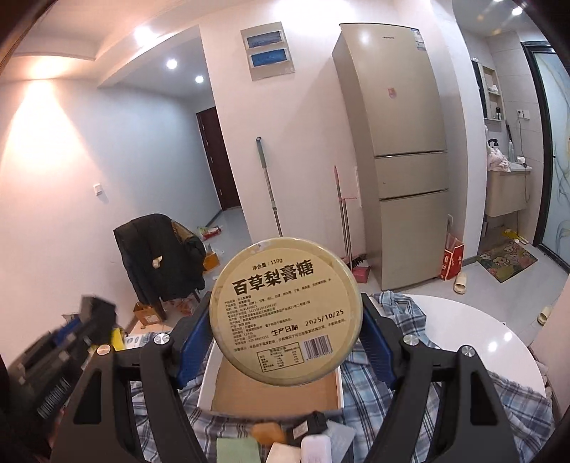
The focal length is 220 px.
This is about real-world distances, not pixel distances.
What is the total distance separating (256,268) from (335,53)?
1633mm

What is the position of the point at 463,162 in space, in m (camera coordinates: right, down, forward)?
(1.268, -0.532, 1.092)

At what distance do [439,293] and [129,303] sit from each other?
8.615 ft

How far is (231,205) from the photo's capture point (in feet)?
14.685

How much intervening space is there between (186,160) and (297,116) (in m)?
2.560

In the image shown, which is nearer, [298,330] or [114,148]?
[298,330]

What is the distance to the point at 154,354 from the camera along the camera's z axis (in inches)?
2.38

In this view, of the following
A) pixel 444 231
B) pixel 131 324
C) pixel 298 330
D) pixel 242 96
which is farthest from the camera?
pixel 131 324

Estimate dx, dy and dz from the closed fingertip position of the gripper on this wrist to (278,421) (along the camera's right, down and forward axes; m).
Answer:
(-0.011, 0.261, 0.132)

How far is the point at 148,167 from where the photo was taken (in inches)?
89.14

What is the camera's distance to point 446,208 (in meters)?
1.137

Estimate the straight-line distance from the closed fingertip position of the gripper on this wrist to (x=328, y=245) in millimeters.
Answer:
1730

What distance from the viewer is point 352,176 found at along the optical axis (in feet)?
5.150

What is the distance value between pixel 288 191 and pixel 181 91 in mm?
2996

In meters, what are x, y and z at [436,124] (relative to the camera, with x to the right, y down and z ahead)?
(0.888, -0.662, 0.916)

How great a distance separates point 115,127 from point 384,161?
8.403ft

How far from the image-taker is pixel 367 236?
5.335ft

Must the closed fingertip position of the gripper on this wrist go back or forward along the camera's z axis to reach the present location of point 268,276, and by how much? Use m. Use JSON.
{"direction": "back", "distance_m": 0.038}

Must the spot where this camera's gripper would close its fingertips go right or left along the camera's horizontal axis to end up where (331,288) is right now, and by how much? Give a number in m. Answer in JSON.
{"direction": "right", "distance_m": 0.018}

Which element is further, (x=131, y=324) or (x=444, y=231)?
(x=131, y=324)

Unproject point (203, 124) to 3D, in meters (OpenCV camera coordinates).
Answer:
(-1.612, -2.289, 3.777)

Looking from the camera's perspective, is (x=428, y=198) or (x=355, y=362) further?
(x=428, y=198)

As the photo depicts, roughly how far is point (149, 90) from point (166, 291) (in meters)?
2.835

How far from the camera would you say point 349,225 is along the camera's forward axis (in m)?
1.712

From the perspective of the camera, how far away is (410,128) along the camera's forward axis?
95.7 centimetres

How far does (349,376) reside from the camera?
1.060 feet

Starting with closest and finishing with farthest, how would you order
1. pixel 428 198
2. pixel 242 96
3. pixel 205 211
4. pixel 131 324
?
pixel 428 198 → pixel 242 96 → pixel 131 324 → pixel 205 211
